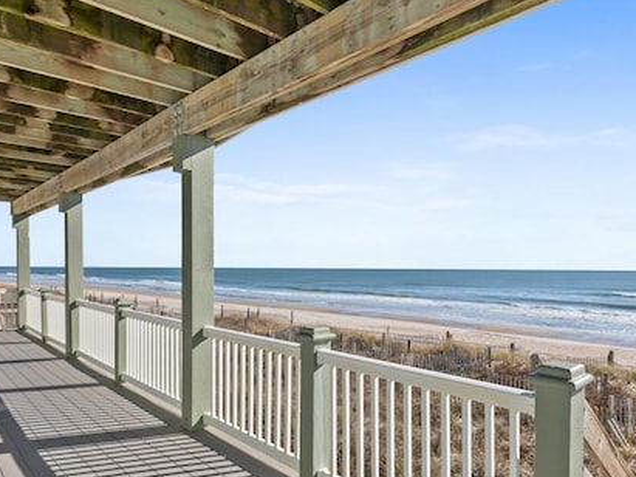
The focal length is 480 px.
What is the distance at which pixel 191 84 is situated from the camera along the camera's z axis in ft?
12.4

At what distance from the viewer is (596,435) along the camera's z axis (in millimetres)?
1752

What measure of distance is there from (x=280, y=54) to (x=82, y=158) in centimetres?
415

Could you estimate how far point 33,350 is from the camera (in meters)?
7.44

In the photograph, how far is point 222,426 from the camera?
3.66m

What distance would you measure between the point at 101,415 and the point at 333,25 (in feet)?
12.2

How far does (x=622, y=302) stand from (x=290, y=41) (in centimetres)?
3638

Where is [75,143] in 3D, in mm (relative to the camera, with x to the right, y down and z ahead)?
(-2626, -1020, 5514)

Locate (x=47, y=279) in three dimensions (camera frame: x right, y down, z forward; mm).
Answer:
(-29666, 4688, 55086)

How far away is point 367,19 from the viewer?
235 centimetres

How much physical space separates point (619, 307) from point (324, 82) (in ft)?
108

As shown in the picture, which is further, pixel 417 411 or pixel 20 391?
pixel 417 411

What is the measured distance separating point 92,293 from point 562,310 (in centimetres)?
3096

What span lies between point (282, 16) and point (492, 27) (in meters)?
1.32

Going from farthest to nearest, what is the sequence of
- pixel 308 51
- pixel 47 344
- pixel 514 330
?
pixel 514 330 > pixel 47 344 > pixel 308 51

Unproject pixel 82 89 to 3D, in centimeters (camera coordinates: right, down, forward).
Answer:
(-184, -116, 401)

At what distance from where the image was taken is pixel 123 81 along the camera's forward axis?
12.4 feet

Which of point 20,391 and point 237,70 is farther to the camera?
point 20,391

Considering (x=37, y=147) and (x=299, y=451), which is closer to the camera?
(x=299, y=451)

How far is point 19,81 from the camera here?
3.72 meters

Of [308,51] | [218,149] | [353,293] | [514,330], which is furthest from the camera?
[353,293]

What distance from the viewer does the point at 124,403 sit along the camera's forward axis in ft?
15.4

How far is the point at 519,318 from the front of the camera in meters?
25.1
